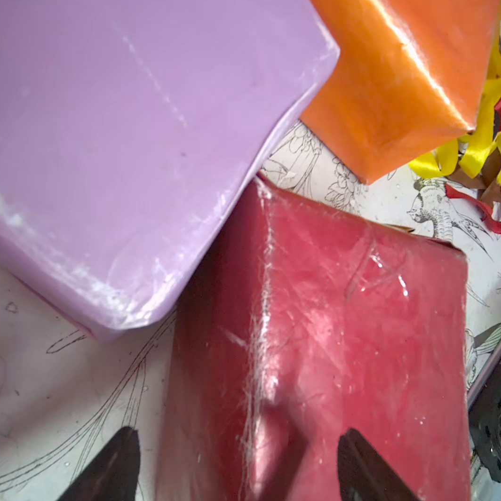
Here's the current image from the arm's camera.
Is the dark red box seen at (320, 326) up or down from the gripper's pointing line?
Up

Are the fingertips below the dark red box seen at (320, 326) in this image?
Yes

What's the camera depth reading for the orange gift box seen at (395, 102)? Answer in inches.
6.8 in

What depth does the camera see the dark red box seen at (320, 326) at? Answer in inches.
4.3 in

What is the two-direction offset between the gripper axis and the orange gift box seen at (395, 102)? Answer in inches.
Right: 3.3 in, then up: 3.4 in

